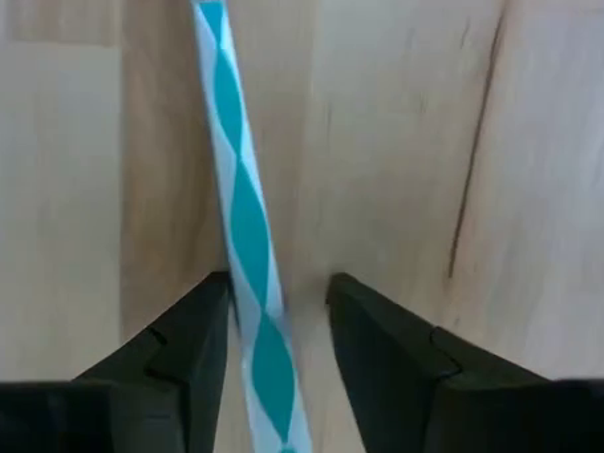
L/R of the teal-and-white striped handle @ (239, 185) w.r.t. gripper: left
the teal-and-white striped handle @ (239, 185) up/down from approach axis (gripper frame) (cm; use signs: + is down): -2.9
